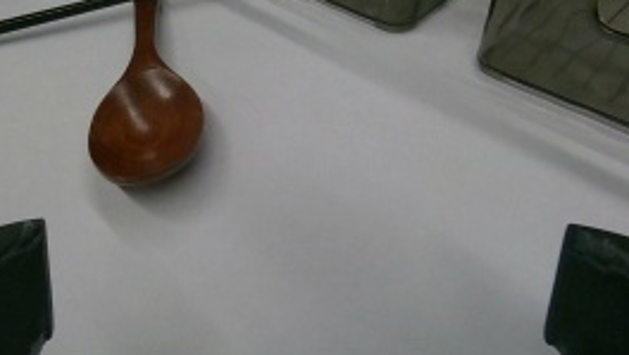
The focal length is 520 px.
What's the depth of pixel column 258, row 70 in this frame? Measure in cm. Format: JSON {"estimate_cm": 21.6}
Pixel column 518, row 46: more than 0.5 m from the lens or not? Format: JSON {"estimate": false}
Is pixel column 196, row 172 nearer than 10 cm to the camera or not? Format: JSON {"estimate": false}
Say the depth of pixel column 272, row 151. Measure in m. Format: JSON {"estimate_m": 0.184}
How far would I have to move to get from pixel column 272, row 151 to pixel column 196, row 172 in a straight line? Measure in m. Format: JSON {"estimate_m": 0.028}
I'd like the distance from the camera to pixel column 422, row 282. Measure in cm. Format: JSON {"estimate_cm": 14.9}
